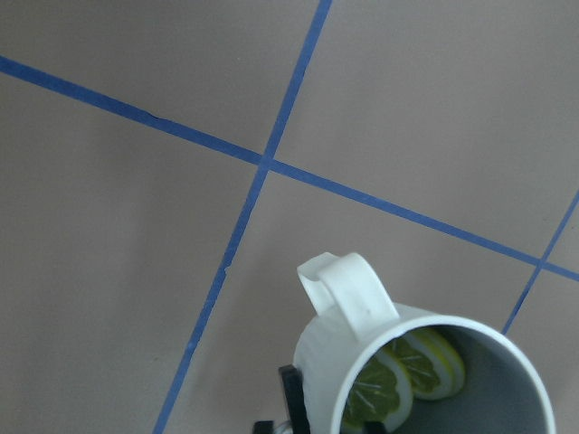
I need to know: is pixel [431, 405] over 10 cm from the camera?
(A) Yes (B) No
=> A
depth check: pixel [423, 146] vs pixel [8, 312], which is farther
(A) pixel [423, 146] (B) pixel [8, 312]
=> A
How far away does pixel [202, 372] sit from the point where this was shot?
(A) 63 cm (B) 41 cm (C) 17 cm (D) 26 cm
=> B
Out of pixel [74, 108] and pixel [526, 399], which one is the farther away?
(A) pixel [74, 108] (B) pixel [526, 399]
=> A
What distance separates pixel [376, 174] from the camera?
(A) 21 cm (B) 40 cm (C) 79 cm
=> B
